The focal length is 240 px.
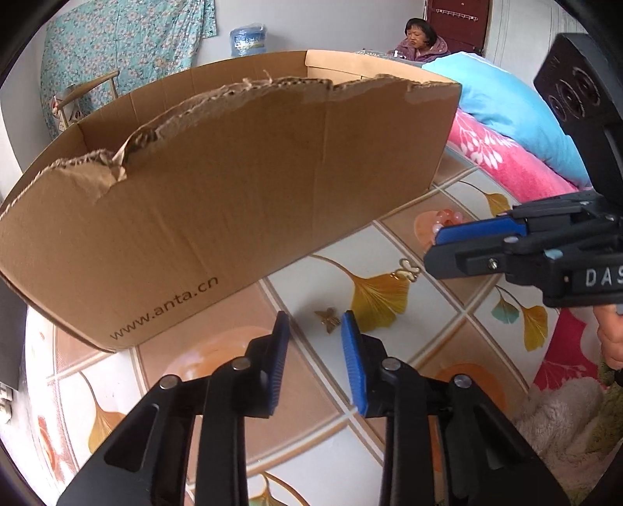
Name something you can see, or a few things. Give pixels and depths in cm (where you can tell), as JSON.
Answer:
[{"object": "small gold butterfly charm", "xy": [328, 318], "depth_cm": 12.9}, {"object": "torn-topped cardboard box", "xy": [218, 210], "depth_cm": 8.9}, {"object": "patterned tablecloth", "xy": [304, 393], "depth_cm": 10.4}, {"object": "person", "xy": [421, 41]}, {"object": "bracelet", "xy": [446, 220]}]

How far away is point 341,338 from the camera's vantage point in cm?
12.2

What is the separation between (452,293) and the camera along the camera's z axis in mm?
138

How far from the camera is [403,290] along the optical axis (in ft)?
0.459

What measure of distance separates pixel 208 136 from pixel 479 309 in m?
0.176

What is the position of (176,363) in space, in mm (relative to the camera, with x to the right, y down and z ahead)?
(-75, 56, 109)

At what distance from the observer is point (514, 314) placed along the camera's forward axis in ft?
0.412

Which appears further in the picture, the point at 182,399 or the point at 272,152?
the point at 272,152

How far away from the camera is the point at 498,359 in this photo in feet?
0.353

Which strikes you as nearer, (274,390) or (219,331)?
(274,390)

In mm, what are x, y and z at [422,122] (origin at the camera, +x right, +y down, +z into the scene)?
(70, -89, 121)

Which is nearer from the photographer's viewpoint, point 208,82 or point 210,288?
point 210,288

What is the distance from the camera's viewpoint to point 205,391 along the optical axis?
2.61 inches

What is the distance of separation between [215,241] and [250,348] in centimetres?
4.9

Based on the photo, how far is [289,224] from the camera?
0.122 meters

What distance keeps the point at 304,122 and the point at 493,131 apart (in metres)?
0.427

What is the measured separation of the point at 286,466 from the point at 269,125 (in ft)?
0.473

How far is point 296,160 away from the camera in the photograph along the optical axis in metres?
0.094
